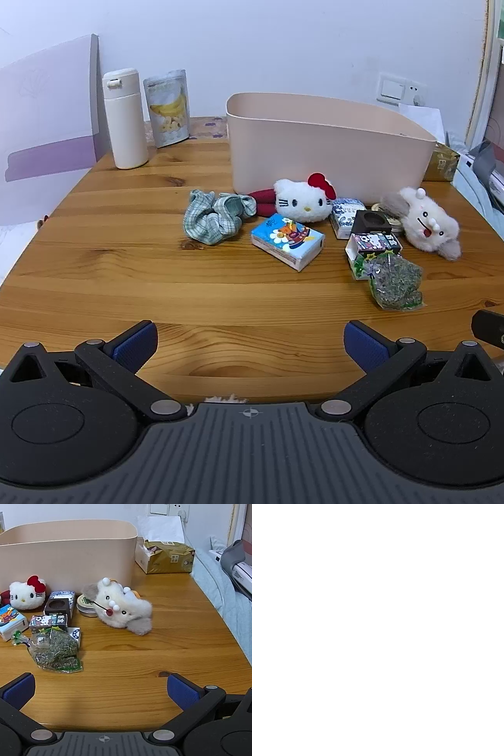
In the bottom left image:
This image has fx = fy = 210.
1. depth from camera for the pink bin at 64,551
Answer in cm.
About 31.7 cm.
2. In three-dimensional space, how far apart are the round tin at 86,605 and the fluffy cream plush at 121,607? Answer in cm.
Straight line: 6.6 cm.
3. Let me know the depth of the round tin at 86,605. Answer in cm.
Close to 33.4 cm.
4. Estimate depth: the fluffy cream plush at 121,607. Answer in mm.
Around 295 mm.
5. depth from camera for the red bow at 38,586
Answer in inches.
The depth is 13.1 in.
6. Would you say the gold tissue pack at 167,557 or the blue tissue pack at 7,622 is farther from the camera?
The gold tissue pack is the farther one.
